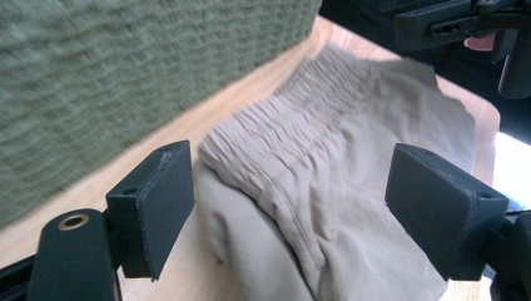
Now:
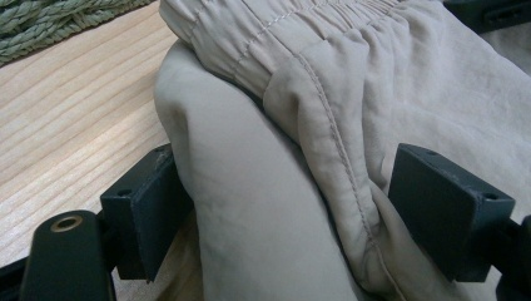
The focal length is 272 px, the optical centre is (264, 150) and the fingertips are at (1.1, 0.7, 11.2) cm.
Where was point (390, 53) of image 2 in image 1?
[326, 163]
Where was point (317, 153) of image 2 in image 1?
[287, 230]
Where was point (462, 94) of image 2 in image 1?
[378, 176]
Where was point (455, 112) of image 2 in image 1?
[373, 189]
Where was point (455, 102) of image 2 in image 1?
[373, 182]
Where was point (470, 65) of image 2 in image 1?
[384, 155]
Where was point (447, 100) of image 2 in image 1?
[369, 180]
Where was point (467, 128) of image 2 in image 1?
[378, 200]
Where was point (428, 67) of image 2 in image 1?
[355, 157]
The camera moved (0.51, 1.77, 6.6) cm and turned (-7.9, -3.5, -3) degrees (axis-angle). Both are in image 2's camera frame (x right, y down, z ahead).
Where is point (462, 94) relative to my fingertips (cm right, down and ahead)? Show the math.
Same point in image 1: (378, 176)
Lens distortion: small
Without the rotation = (378, 176) rotated by (7.9, 3.5, 3) degrees = (397, 145)
Parallax in x = 397 - 462 = -65 px
Pixels from centre = 397 - 264 = 133 px
Depth = (focal length × move right - pixels from centre × move ahead) / parallax = (272 × 0.51 - 133 × 6.6) / (-65) = (138.72 - 877.8) / (-65) = -739.08 / (-65) = 11.4 cm
Right of the camera = (x - centre x) × depth / focal length = (462 - 264) × 11.4 / 272 = 8.3 cm
Down from the camera = (y - centre y) × depth / focal length = (94 - 150) × 11.4 / 272 = -2.3 cm
From the fingertips = (right, down, depth) - fingertips = (8.3, -2.3, 11.4) - (1.1, 0.7, 11.2) = (7.2, -3.0, 0.2) cm
Between the fingers? no
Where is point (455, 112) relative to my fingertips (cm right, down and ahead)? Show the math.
Same point in image 1: (373, 189)
Lens distortion: small
Without the rotation = (373, 189) rotated by (7.9, 3.5, 3) degrees = (390, 158)
Parallax in x = 390 - 455 = -65 px
Pixels from centre = 390 - 264 = 126 px
Depth = (focal length × move right - pixels from centre × move ahead) / parallax = (272 × 0.51 - 126 × 6.6) / (-65) = (138.72 - 831.6) / (-65) = -692.88 / (-65) = 10.7 cm
Right of the camera = (x - centre x) × depth / focal length = (455 - 264) × 10.7 / 272 = 7.5 cm
Down from the camera = (y - centre y) × depth / focal length = (112 - 150) × 10.7 / 272 = -1.5 cm
From the fingertips = (right, down, depth) - fingertips = (7.5, -1.5, 10.7) - (1.1, 0.7, 11.2) = (6.4, -2.2, -0.5) cm
Between the fingers? no
